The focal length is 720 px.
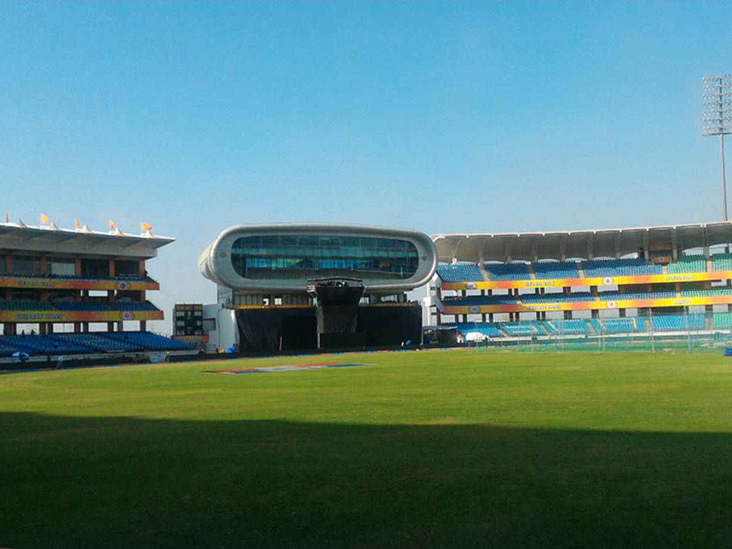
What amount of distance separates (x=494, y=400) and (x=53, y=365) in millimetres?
48577

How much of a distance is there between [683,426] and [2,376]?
44.5 metres

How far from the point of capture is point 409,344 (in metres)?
79.6

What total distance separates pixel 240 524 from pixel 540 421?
26.8 feet

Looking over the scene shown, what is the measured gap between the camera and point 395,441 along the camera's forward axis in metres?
12.1

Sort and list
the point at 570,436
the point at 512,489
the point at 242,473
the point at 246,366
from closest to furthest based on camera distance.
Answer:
the point at 512,489 → the point at 242,473 → the point at 570,436 → the point at 246,366

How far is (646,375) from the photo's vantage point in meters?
25.4

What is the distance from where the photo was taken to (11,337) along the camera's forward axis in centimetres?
7004

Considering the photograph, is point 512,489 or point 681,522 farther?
point 512,489

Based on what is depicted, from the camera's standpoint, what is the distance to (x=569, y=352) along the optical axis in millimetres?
51133

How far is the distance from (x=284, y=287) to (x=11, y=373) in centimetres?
3337

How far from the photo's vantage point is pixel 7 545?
6.83 m

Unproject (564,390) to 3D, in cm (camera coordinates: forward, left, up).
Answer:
(2057, -575, -336)

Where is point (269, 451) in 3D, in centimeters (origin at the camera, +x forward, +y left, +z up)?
(1148, 154, -282)

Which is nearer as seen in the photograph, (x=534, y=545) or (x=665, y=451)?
(x=534, y=545)

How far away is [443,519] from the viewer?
7.11 m

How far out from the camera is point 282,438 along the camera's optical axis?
42.0 feet

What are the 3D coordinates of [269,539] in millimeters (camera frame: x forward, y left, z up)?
(6639, 885, -2448)

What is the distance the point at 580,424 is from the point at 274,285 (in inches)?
2645

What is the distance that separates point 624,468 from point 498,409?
7.17 meters

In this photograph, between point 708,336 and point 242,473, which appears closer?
point 242,473

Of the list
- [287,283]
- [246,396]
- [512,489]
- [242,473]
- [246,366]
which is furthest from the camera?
[287,283]

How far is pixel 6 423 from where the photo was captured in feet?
56.7
